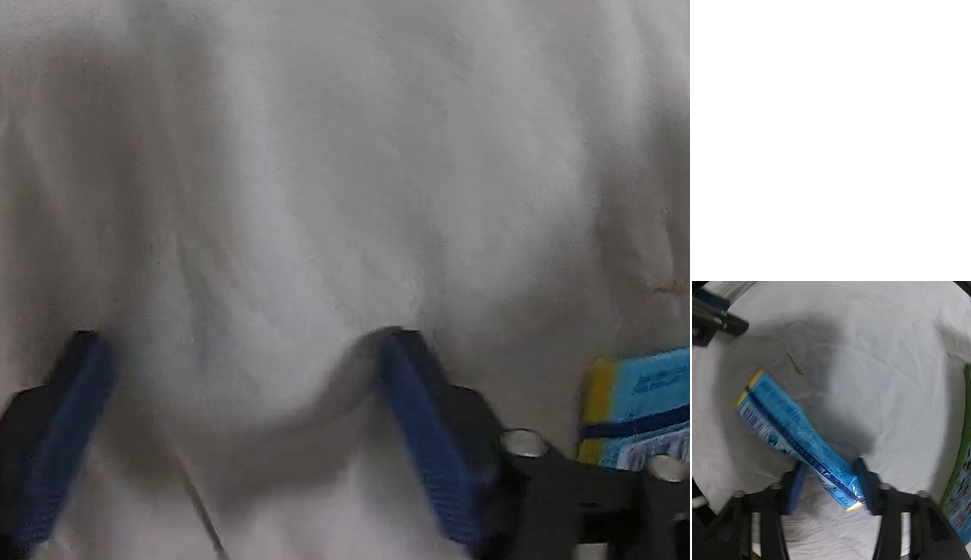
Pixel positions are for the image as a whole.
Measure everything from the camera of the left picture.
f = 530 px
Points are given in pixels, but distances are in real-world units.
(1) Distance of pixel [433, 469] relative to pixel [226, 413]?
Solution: About 5.2 cm
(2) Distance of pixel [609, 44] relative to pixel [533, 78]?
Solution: About 2.6 cm
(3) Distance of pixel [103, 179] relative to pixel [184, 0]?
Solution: About 4.1 cm
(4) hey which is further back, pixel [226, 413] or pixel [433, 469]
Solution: Pixel [226, 413]
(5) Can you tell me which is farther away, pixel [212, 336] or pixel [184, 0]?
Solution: Pixel [212, 336]
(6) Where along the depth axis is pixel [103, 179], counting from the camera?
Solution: About 9.9 cm
